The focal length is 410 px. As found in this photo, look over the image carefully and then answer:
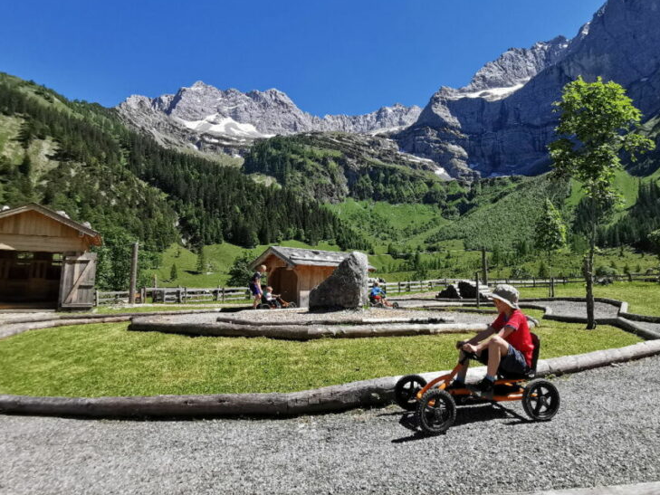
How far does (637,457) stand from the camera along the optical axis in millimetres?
4868

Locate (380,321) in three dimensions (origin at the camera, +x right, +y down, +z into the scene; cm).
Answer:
(189, 266, 1467)

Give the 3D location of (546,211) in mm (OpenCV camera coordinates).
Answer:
(29871, -4889, 53272)

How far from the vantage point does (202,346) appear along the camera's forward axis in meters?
12.8

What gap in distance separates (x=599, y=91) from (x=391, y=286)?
39.0m

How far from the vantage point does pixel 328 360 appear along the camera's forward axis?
1032cm

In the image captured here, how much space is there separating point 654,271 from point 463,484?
269ft

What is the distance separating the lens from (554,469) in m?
4.71

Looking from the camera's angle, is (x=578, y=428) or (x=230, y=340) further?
(x=230, y=340)

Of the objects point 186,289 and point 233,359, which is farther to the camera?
point 186,289

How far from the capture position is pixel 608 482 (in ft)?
14.1

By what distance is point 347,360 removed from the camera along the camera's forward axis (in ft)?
33.6

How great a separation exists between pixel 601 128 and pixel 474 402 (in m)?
15.0

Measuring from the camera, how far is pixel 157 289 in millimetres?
43487

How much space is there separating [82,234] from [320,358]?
24142 mm

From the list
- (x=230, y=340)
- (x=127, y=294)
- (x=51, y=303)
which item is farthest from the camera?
(x=127, y=294)

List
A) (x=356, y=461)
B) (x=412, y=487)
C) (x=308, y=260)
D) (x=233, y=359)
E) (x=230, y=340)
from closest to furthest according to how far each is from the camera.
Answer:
1. (x=412, y=487)
2. (x=356, y=461)
3. (x=233, y=359)
4. (x=230, y=340)
5. (x=308, y=260)

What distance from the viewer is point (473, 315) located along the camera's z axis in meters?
22.1

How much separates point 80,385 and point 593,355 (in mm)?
11958

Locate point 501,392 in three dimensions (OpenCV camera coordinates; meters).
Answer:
(2.76, 2.32, 6.36)

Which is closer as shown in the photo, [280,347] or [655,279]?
[280,347]

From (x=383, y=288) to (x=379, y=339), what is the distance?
21.4 m

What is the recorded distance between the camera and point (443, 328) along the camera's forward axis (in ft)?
44.4
